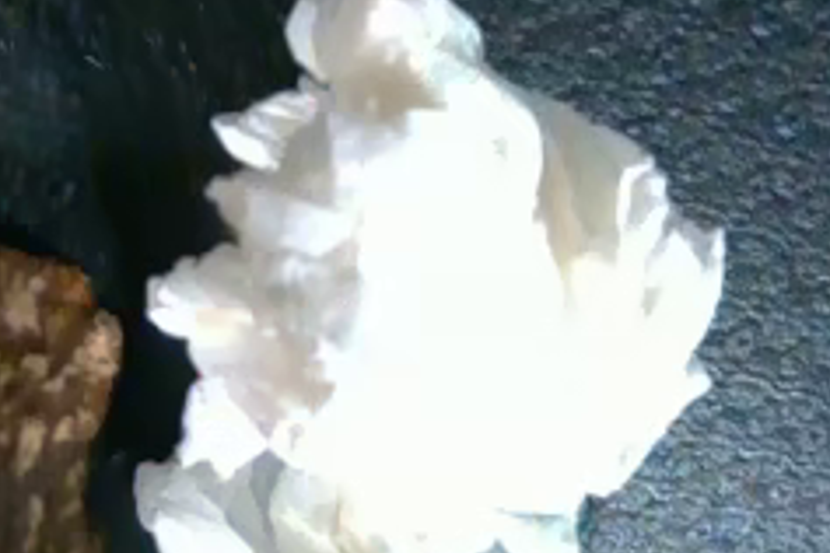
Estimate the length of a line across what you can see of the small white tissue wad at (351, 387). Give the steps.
True size ≈ 4.0 cm
Edges: (170, 276), (576, 525)
Size in the image = √((576 − 170)² + (525 − 276)²) = 476 px
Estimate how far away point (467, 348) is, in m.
0.08
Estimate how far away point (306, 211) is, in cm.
8.0
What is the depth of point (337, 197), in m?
0.08
